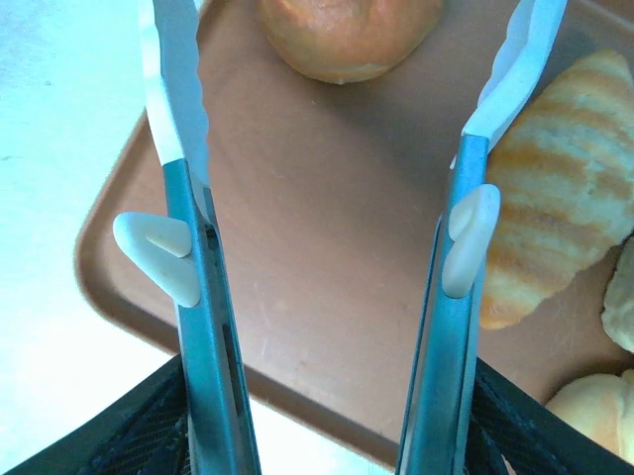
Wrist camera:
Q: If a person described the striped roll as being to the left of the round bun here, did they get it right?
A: no
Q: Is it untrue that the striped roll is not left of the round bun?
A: no
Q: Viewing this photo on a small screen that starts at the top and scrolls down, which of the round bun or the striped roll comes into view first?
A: the round bun
